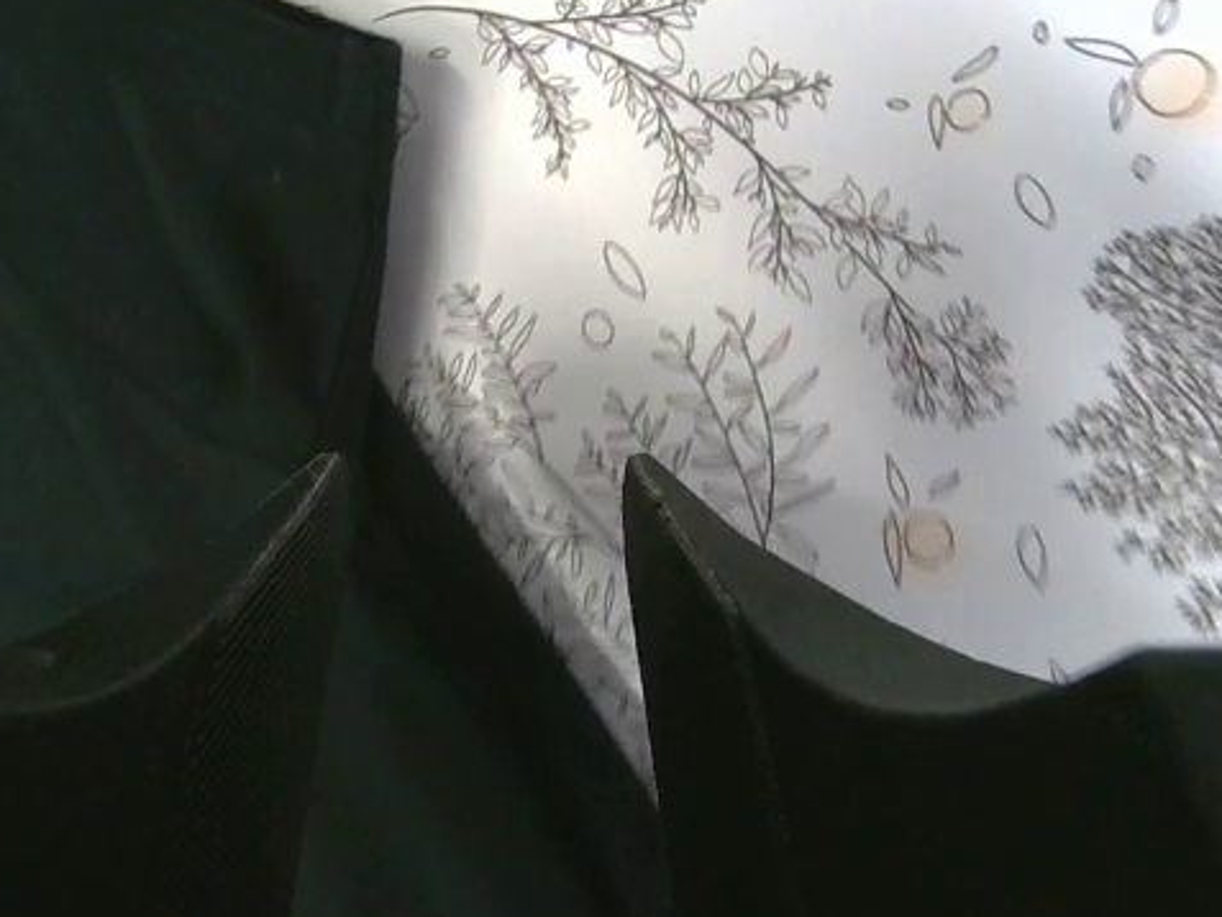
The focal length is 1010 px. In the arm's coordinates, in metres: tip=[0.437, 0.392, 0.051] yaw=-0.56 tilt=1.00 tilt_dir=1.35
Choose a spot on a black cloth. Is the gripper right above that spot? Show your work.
Black cloth: pixel (6, 285)
Where the gripper would land: (570, 462)
Offset right in the picture: about -0.136 m
Offset up in the picture: about 0.036 m
Picture right, in the arm's axes = (cos(yaw), sin(yaw)) = (cos(-0.56), sin(-0.56)) = (0.847, -0.531)
Picture up, in the arm's axes = (-sin(yaw), cos(yaw)) = (0.531, 0.847)
Move = offset right * picture right + offset up * picture up = -0.136 * (0.847, -0.531) + 0.036 * (0.531, 0.847) = (-0.096, 0.103) m
Goal = tip + move = (0.437, 0.392) + (-0.096, 0.103) = (0.341, 0.495) m
Distance to move = sqrt((-0.096)^2 + 0.103^2) = 0.141 m
Lined up (within 0.02 m)? 0.141 >= 0.02, so no
